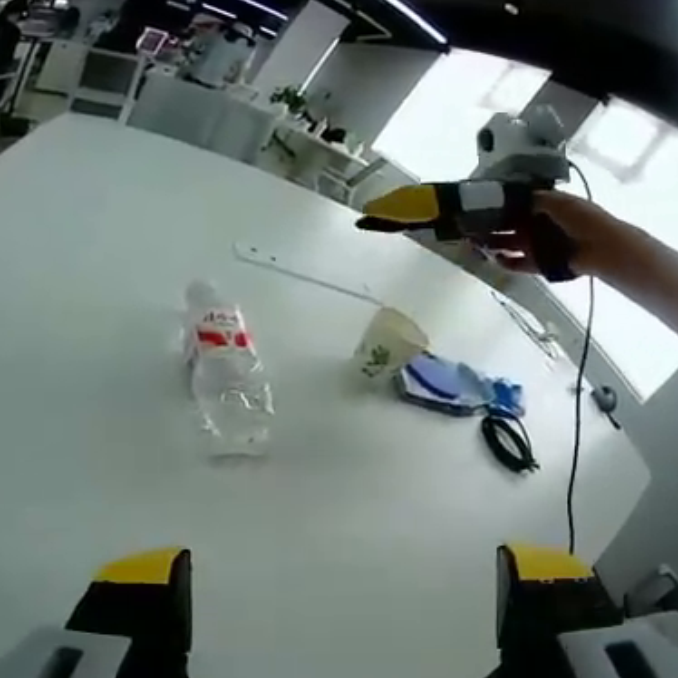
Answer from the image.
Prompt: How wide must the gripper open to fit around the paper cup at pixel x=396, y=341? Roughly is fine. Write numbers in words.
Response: fifty-nine millimetres

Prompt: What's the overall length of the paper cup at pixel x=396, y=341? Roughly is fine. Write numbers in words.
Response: ninety-two millimetres

